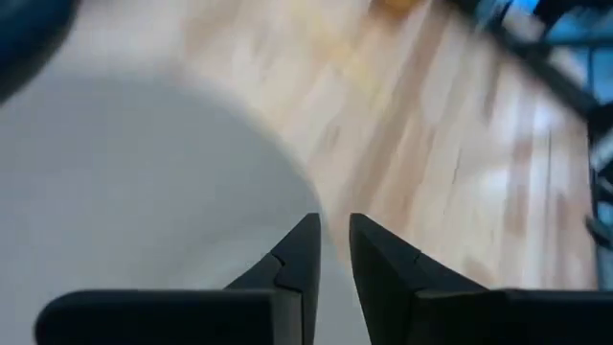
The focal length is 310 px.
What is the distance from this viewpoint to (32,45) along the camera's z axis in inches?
9.66

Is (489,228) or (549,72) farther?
(549,72)

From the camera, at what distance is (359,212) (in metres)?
0.320

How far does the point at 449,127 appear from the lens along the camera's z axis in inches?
17.01

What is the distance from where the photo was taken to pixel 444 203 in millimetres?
375

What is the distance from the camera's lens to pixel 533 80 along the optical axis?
0.588 metres

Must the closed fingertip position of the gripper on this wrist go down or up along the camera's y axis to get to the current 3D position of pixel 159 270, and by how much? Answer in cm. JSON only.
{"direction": "down", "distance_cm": 5.1}

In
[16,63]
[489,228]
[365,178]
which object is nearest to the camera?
[16,63]

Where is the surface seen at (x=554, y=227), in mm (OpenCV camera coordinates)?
(360, 76, 449)

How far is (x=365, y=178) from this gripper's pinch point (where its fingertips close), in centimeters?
23.6

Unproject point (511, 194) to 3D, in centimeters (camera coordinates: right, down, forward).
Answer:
(29.0, 2.6, 43.8)

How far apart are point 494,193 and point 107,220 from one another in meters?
0.448

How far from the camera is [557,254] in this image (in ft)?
1.416

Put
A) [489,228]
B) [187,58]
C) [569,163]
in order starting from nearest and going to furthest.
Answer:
[187,58], [489,228], [569,163]

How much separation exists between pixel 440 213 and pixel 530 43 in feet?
1.426

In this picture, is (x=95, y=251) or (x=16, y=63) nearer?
(x=95, y=251)

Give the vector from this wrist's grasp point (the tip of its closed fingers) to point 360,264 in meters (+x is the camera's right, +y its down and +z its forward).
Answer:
(0.005, 0.007, -0.019)

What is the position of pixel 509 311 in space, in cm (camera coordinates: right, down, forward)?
(2.3, 1.6, 3.5)

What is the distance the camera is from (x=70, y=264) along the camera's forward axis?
0.208 meters

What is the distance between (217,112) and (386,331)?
0.860ft

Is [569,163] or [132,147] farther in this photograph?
[569,163]

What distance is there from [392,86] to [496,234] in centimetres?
23.4

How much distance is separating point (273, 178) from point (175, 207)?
0.291ft

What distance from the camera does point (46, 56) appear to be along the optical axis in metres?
0.248

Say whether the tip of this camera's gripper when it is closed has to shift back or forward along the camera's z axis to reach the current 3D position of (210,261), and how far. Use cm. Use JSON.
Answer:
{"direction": "forward", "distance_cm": 13.5}

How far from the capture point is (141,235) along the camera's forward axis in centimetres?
23.1

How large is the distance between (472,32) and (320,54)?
0.350 m
